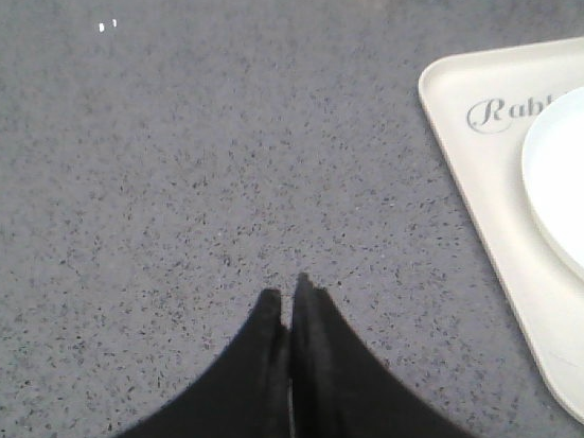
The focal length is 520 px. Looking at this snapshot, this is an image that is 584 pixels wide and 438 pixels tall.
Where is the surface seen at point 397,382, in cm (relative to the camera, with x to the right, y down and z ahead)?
(1.6, 2.5, 8.1)

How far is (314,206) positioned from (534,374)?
149 millimetres

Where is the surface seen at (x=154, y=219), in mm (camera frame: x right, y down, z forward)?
(-85, 0, 322)

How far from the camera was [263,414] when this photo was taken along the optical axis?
7.1cm

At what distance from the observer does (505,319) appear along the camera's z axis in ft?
0.89

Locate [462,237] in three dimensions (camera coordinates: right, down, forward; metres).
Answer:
(0.099, 0.010, 0.302)

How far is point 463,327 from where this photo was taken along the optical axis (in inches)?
10.57

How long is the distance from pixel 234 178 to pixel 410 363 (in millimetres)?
159

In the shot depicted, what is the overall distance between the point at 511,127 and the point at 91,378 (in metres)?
0.30

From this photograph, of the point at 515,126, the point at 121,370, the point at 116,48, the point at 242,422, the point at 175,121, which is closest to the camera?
the point at 242,422

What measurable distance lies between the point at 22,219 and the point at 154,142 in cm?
9.6

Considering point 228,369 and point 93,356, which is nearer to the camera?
point 228,369

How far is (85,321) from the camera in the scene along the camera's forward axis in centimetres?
28.2

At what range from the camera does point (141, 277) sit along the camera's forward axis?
297mm

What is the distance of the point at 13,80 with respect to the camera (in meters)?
0.41

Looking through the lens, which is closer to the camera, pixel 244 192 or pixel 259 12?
pixel 244 192

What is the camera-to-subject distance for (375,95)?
381mm

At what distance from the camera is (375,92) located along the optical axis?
384 millimetres

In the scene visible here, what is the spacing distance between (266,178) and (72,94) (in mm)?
177

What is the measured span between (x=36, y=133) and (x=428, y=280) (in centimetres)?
28.9

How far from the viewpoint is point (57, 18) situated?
464 mm

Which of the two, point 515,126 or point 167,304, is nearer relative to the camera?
point 167,304

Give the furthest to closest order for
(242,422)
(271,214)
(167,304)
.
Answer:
1. (271,214)
2. (167,304)
3. (242,422)
